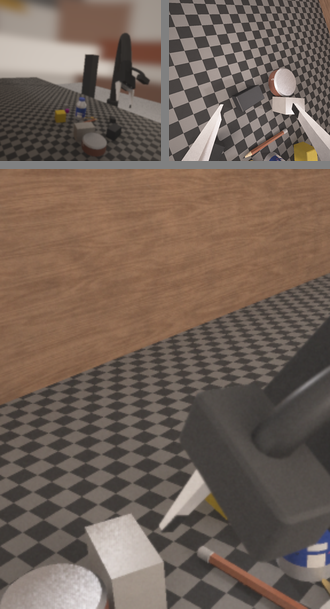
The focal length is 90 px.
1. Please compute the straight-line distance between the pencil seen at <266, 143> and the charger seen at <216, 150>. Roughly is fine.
13 centimetres
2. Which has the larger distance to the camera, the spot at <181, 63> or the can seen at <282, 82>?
the can seen at <282, 82>
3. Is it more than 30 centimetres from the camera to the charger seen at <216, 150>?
no
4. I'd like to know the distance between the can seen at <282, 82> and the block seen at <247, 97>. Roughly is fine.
11 centimetres
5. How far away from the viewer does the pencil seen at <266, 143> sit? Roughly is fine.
25 centimetres
